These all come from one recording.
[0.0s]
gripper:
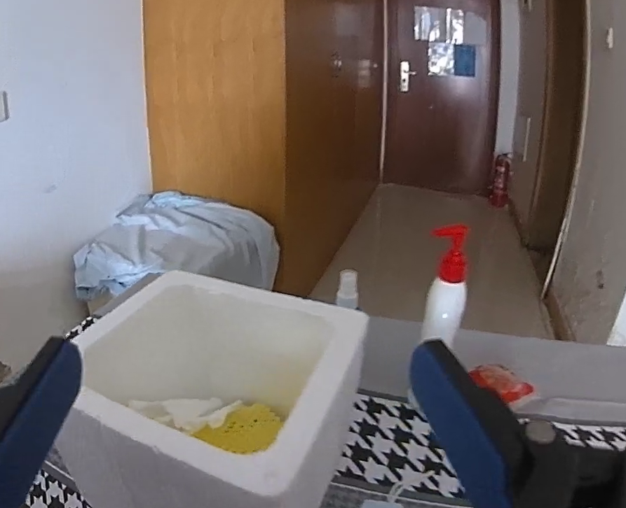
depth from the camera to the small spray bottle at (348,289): 45.6 cm
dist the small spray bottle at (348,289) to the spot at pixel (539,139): 264.9 cm
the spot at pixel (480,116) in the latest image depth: 345.3 cm
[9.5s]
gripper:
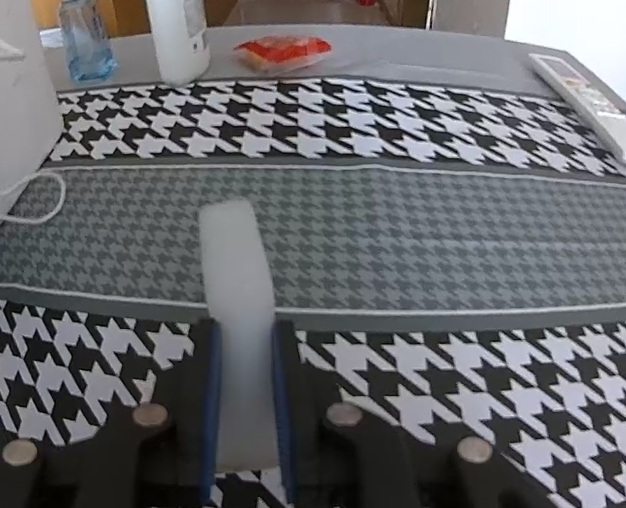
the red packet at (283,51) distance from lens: 33.4 cm
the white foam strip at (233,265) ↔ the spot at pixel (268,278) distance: 1.2 cm
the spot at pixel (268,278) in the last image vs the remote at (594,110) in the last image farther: the remote at (594,110) in the last image
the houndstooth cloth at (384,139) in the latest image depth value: 27.8 cm
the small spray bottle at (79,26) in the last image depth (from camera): 31.5 cm
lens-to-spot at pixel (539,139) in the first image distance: 250.3 cm
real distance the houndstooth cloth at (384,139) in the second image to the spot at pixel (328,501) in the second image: 24.4 cm
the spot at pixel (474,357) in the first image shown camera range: 52.1 cm
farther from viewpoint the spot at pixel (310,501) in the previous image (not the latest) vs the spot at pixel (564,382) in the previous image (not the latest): the spot at pixel (564,382) in the previous image (not the latest)
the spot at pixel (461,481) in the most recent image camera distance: 6.6 cm
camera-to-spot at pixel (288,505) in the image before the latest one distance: 19.6 cm
